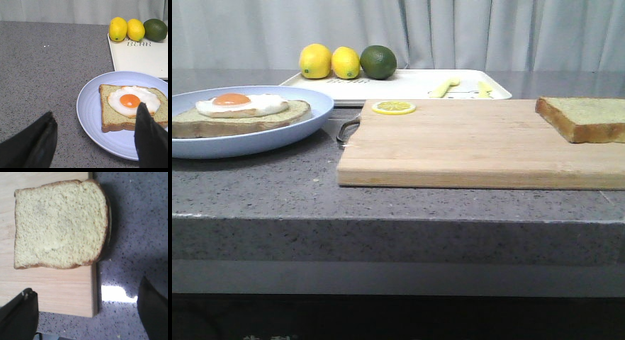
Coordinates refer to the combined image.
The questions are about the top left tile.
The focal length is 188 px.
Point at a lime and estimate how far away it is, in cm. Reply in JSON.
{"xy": [155, 29], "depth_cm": 61.0}
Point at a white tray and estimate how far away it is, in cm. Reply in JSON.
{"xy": [162, 58], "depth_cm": 56.9}
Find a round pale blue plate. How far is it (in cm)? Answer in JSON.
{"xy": [92, 115], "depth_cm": 37.4}
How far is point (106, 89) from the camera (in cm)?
41.2
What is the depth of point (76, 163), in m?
0.31
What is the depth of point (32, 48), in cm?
57.7
